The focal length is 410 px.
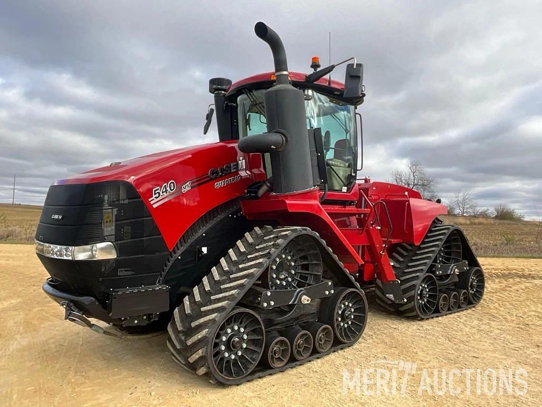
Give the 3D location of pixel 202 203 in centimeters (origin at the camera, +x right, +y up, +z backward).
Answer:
(-70, 0, -414)

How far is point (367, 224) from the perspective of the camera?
5.82m

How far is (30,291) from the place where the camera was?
829cm

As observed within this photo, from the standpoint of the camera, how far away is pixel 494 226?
36.0 meters

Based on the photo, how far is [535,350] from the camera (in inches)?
192

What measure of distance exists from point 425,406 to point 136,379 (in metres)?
2.65

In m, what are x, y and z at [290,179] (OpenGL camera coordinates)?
(0.21, 0.24, -4.21)

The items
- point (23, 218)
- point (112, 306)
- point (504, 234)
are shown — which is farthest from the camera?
point (23, 218)

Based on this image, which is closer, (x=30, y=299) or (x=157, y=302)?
(x=157, y=302)

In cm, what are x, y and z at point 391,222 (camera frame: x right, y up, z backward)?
(197, -31, -665)

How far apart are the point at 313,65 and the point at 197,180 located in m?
2.10

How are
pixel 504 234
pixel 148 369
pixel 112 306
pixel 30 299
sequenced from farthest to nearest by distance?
pixel 504 234, pixel 30 299, pixel 148 369, pixel 112 306

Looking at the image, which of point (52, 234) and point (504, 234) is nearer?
point (52, 234)

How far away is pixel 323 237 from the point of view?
4.88m

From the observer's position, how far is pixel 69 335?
543 centimetres

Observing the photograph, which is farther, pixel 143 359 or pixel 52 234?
pixel 143 359

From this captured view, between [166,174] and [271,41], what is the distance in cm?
170

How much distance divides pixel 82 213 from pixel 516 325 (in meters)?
5.97

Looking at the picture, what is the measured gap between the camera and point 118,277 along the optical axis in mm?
3557

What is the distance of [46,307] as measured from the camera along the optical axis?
705 centimetres

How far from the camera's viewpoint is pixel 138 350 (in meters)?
4.80

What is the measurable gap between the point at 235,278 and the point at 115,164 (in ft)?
5.93

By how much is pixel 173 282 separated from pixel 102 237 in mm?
839
